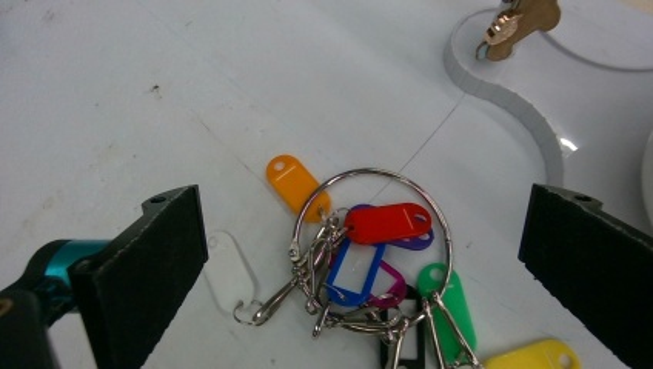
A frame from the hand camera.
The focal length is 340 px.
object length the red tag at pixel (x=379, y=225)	4.5 centimeters.
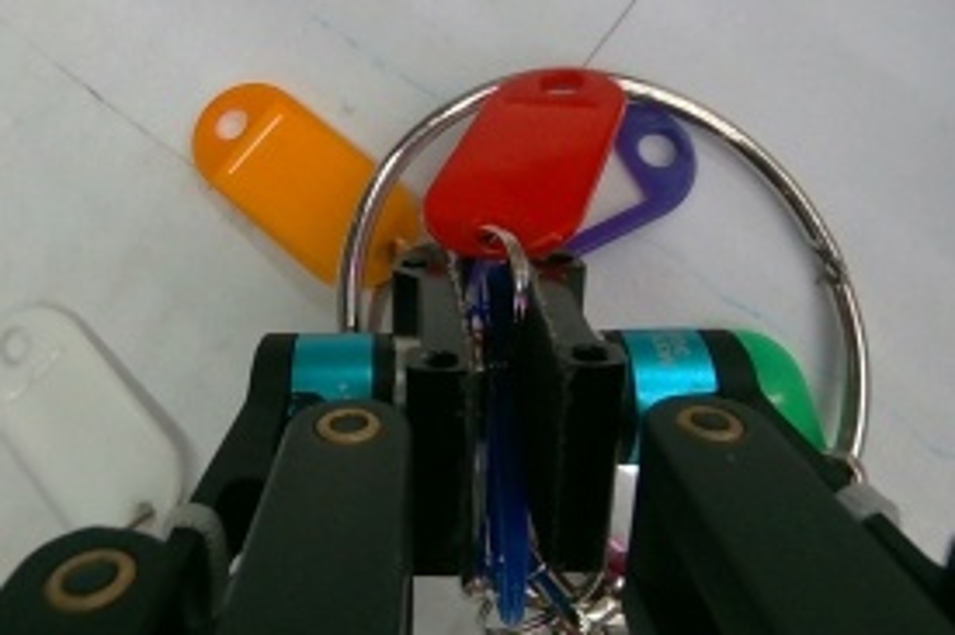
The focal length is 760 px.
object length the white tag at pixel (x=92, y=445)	4.2 centimeters.
